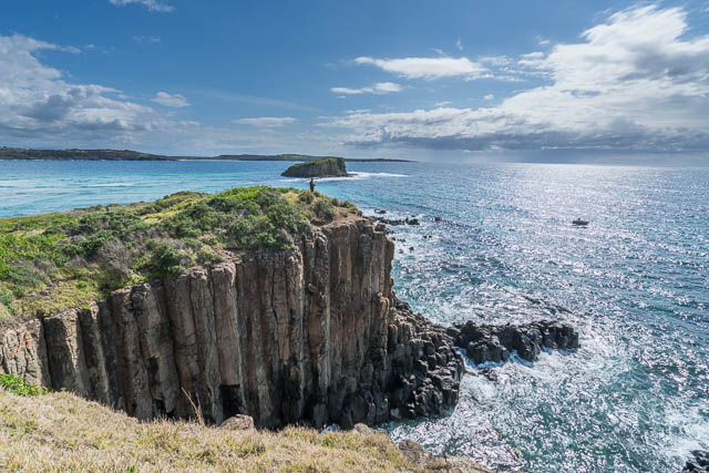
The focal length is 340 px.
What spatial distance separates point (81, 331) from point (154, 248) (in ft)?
17.5

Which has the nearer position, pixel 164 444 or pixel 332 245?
pixel 164 444

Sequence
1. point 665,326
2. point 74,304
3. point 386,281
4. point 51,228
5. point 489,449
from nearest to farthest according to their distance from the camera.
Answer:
1. point 74,304
2. point 51,228
3. point 489,449
4. point 386,281
5. point 665,326

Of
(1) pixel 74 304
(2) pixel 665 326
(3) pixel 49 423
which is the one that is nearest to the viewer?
(3) pixel 49 423

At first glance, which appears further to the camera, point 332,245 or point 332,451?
point 332,245

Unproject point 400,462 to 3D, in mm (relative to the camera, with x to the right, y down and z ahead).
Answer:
(1771, 8706, 12961)

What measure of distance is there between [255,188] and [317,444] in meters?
21.8

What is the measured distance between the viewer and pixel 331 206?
2806 centimetres

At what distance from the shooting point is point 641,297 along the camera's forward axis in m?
46.7

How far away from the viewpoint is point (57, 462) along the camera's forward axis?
8320 millimetres

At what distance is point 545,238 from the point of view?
75.2 m

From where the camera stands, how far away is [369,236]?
26.9 metres

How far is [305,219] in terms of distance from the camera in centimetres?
2422

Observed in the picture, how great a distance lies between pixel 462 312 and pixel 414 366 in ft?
50.3

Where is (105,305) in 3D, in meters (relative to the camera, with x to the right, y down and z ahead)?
(-11.84, 3.27, 16.02)

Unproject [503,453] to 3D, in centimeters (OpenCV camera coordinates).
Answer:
(1054, 1536, 2380)

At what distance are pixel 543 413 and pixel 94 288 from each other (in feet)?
106

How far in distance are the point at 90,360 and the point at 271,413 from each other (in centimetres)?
1093

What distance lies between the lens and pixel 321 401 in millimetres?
23891

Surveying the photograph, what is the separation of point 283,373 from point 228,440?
412 inches

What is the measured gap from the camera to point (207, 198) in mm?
26422

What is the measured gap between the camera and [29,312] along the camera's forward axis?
14.1m

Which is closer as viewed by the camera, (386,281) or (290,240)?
(290,240)
